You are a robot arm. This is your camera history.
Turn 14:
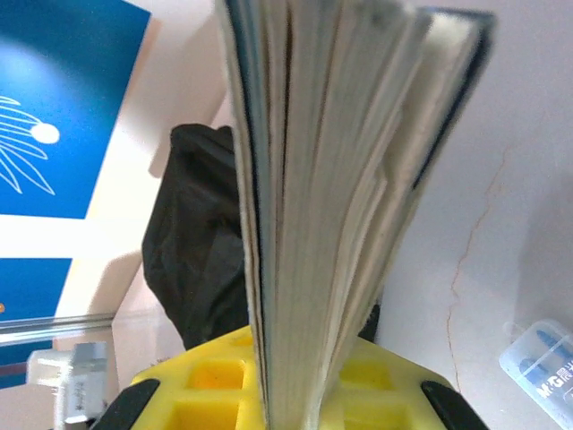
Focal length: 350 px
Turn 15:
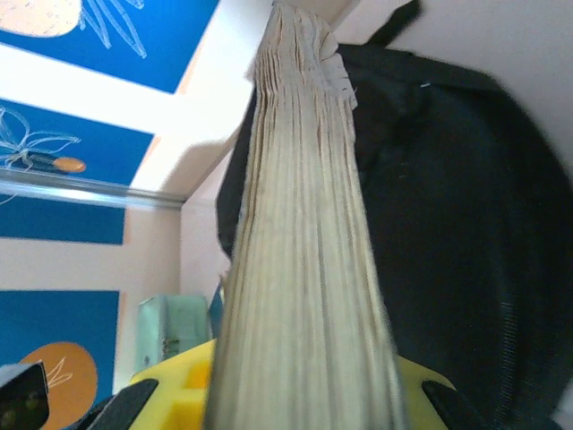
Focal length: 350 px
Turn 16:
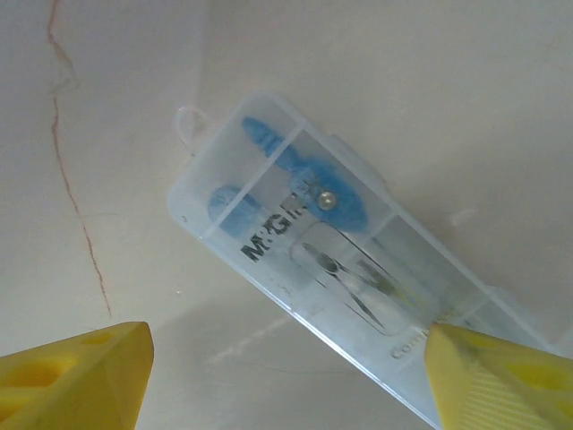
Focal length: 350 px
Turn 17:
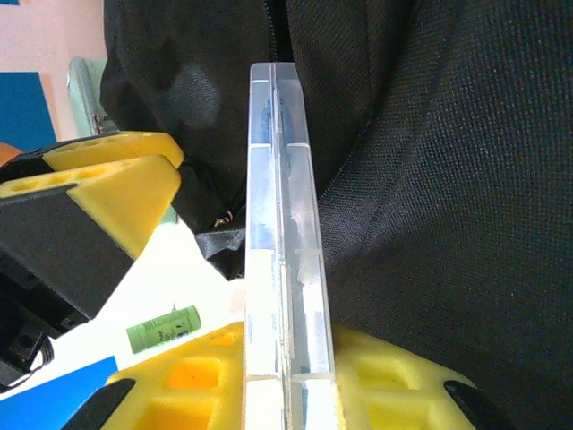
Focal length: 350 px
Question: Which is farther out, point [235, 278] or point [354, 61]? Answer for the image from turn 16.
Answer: As for point [235, 278] and point [354, 61], the farther away is point [235, 278].

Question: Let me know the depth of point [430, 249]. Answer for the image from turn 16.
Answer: Along the camera's viewing axis, point [430, 249] is 9.9 centimetres out.

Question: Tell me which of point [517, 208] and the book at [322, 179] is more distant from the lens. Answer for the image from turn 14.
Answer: For point [517, 208] versus the book at [322, 179], the deeper object is point [517, 208].

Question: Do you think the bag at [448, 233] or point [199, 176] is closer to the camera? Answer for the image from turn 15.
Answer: In the depth comparison of the bag at [448, 233] and point [199, 176], the closer one is the bag at [448, 233].

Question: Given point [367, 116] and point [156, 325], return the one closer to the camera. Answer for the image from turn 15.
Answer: Comparing point [367, 116] with point [156, 325], the nearer to the camera is point [367, 116].

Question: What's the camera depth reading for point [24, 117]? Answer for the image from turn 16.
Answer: The photo places point [24, 117] at a depth of 10.1 centimetres.

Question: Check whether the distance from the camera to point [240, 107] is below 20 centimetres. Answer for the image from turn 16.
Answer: yes

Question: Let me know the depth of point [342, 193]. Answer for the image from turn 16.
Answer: Point [342, 193] is at a depth of 9.2 centimetres.

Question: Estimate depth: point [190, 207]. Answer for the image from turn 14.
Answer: Seen from the camera, point [190, 207] lies at a depth of 45.5 centimetres.

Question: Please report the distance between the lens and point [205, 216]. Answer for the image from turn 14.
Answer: Measured from the camera, point [205, 216] is 43.2 centimetres away.

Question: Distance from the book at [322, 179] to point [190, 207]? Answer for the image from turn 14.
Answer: Between point [190, 207] and the book at [322, 179], the distance is 42.0 centimetres.

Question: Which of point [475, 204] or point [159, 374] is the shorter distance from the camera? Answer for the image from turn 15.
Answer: Between point [159, 374] and point [475, 204], the nearer to the camera turns out to be point [159, 374].

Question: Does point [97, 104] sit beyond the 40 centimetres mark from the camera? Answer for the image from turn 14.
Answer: yes

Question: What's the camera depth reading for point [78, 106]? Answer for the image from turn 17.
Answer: Point [78, 106] has a depth from the camera of 49.3 centimetres.

